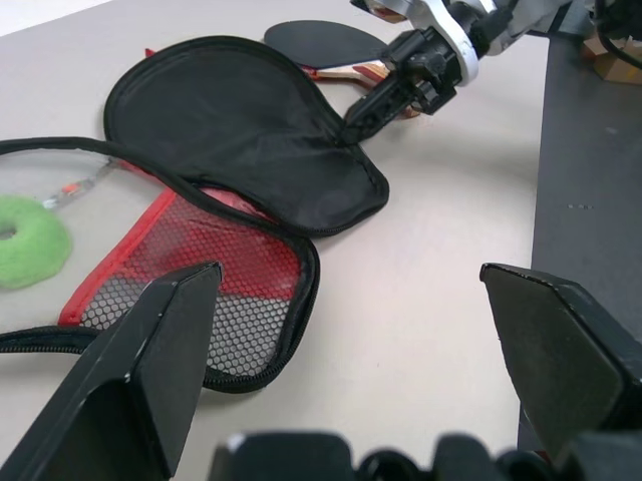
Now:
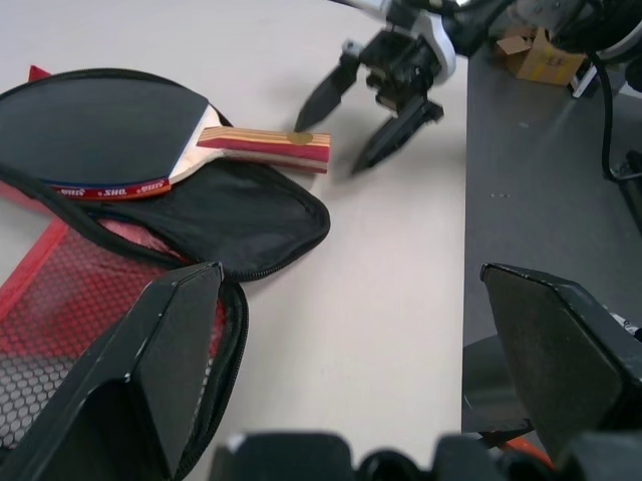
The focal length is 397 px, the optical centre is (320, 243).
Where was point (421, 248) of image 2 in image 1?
[481, 234]
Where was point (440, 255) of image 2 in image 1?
[500, 241]
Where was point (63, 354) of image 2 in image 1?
hidden
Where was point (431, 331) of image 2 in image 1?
[486, 309]
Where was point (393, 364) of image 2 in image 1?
[447, 334]
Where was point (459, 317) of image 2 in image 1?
hidden
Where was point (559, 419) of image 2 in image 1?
on the gripper
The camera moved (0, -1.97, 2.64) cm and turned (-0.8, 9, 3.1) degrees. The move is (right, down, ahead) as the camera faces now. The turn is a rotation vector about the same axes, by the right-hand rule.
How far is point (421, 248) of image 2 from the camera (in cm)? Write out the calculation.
Match in image 1: (481, 234)
Lens distortion: small
Without the rotation = (481, 234) rotated by (0.8, -9, -3.1) degrees = (411, 222)
Disparity in y = 222 - 248 = -26 px
Pixels from centre = 222 - 243 = -21 px
Depth = (focal length * move down - pixels from centre * move ahead) / disparity = (397 * (-1.97) - (-21) * 2.64) / (-26) = (-782.09 - (-55.44)) / (-26) = -726.65 / (-26) = 27.9 cm
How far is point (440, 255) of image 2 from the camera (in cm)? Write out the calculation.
Match in image 1: (500, 241)
Lens distortion: small
Without the rotation = (500, 241) rotated by (0.8, -9, -3.1) degrees = (429, 228)
Disparity in y = 228 - 255 = -27 px
Pixels from centre = 228 - 243 = -15 px
Depth = (focal length * move down - pixels from centre * move ahead) / disparity = (397 * (-1.97) - (-15) * 2.64) / (-27) = (-782.09 - (-39.6)) / (-27) = -742.49 / (-27) = 27.5 cm
